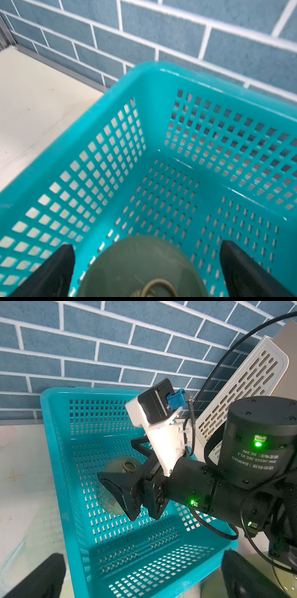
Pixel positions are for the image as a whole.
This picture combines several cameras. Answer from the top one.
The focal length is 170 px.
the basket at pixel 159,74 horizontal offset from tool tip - 0.7 in right
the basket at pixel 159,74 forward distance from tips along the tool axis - 5.2 in
